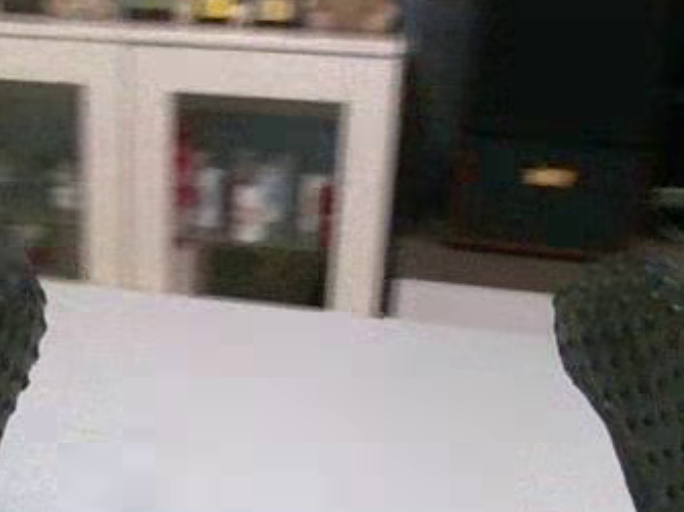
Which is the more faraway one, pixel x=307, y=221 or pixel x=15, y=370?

pixel x=307, y=221

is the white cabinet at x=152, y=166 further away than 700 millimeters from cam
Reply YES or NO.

YES

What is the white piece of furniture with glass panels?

A cabinet.

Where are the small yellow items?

The small yellow items are on top of the white cabinet.

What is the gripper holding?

Nothing visible.

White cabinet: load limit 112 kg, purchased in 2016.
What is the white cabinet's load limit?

The white cabinet's load limit is 112 kg.

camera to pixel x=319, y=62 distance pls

996 millimeters

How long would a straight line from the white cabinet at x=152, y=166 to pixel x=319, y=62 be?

261 millimeters

